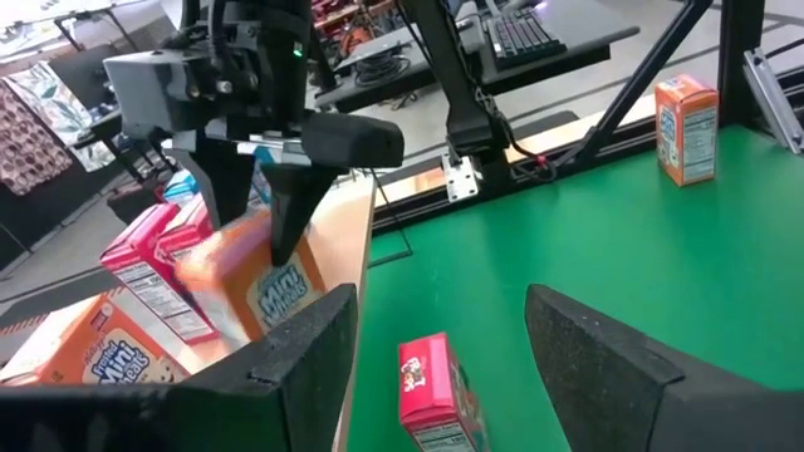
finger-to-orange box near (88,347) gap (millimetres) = 272
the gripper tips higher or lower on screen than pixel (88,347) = higher
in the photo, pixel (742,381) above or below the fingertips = below
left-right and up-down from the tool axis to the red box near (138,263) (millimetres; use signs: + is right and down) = -239, 89
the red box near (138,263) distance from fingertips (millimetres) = 334
